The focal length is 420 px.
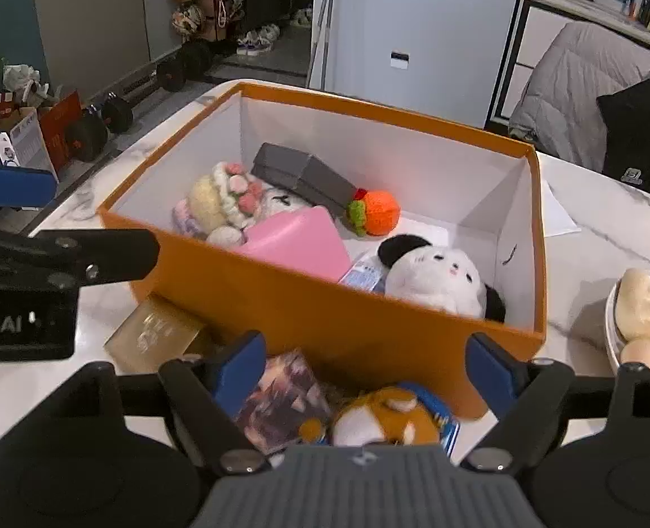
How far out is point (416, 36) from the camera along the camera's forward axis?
165.2 centimetres

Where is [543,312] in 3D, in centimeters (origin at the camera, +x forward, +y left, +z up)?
(21.1, -12.0, -2.8)

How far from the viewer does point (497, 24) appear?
4.820ft

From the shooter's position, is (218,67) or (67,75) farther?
(218,67)

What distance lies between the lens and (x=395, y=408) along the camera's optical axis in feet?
0.743

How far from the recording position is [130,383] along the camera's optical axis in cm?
8.7

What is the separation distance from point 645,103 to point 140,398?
0.908m

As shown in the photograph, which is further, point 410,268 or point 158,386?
point 410,268

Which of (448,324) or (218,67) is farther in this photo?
(218,67)

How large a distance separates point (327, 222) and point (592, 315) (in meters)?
0.270

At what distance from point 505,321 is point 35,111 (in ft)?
6.044

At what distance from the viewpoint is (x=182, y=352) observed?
0.899 ft

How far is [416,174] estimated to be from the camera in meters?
0.396

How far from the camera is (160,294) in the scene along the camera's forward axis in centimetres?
29.9

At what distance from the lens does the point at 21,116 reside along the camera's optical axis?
1.345 metres

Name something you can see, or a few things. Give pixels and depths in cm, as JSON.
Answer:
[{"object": "marble desk", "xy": [600, 219], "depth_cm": 44.4}]

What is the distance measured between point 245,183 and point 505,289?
0.227 m

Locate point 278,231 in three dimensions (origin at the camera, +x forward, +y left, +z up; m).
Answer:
(0.334, 0.037, 0.026)
